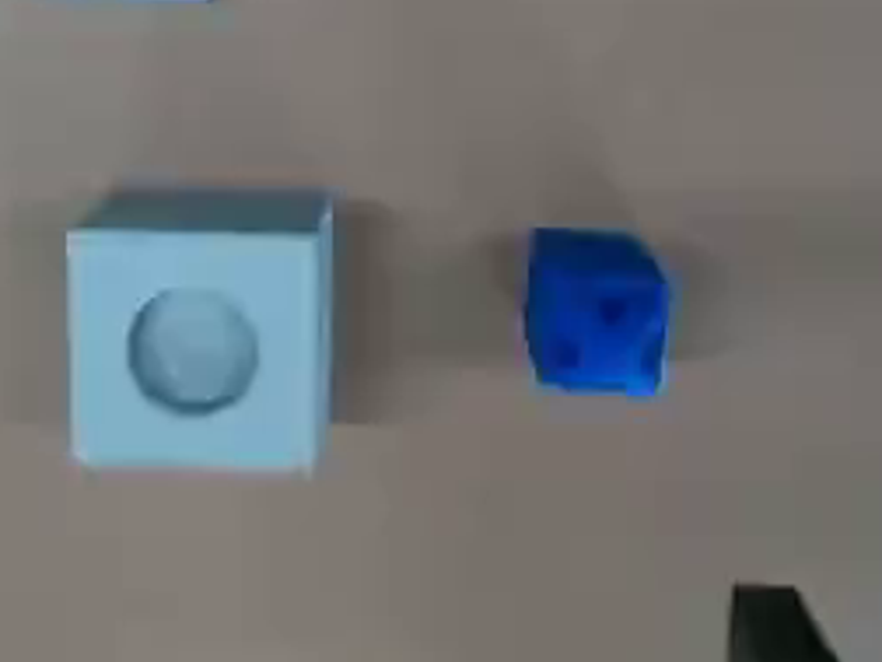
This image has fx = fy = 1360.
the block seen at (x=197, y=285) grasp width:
9.4 centimetres
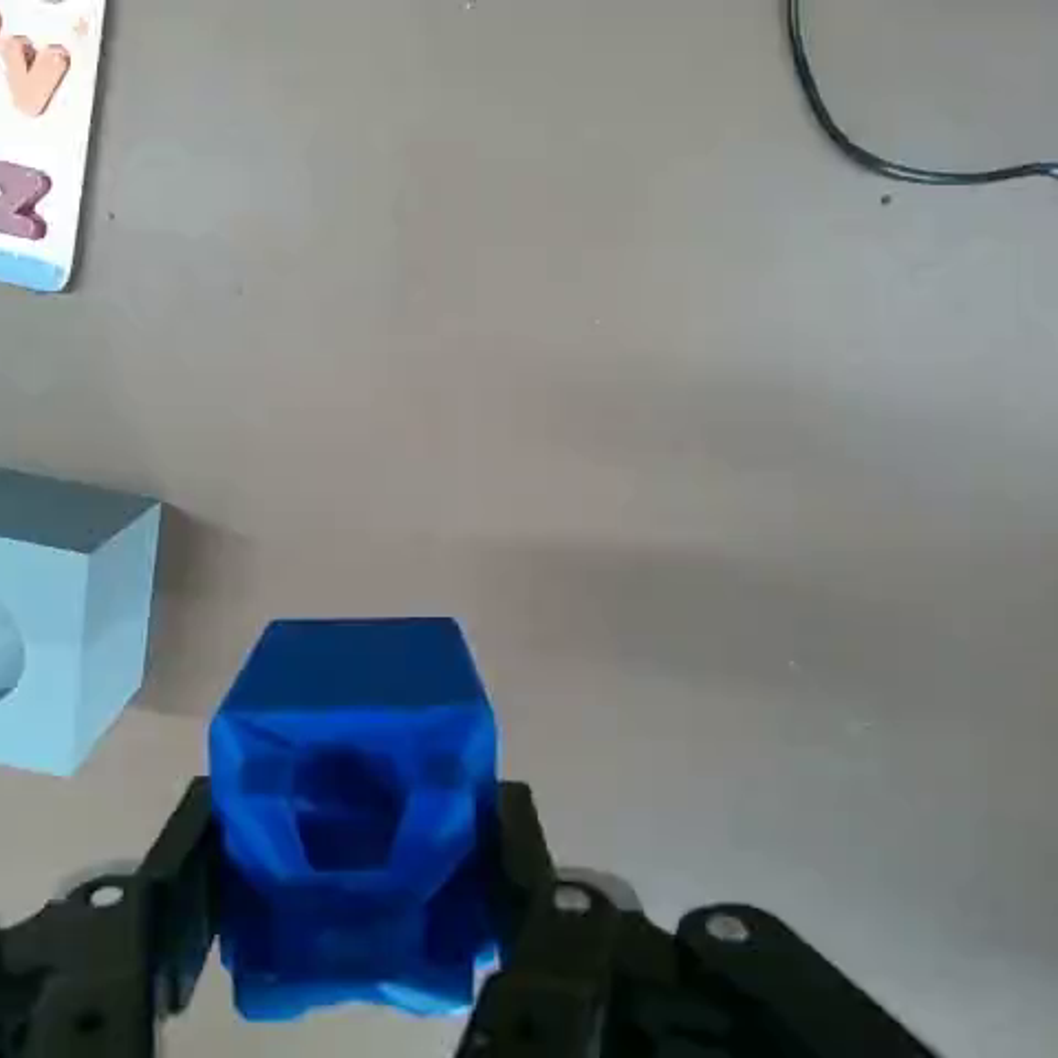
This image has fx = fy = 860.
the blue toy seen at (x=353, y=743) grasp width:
4.0 centimetres
